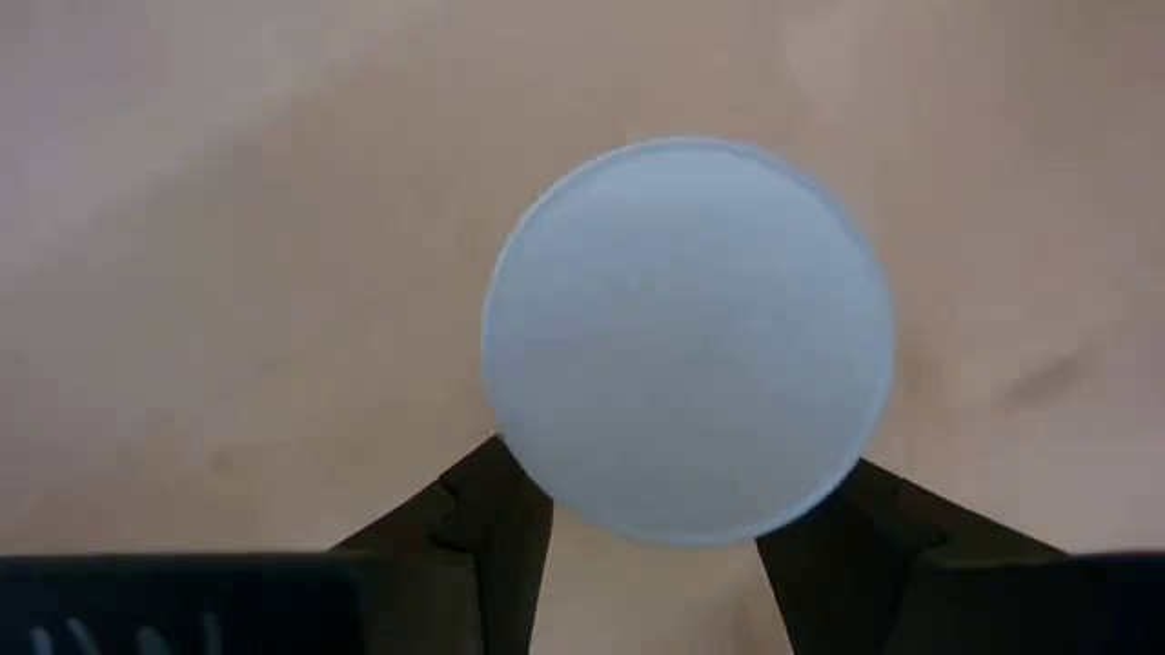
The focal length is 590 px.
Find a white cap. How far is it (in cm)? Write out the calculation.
Location: (688, 328)
Opposite edges: (483, 342), (892, 342)
Span in pixels = 892 − 483 = 409 px
Actual span ≈ 4.5 cm
Distance = focal length × actual span / span in pixels = 590 × 4.5 / 409 = 6.5 cm
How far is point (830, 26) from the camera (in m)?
0.131
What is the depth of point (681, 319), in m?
0.063
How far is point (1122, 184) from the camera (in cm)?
13.3
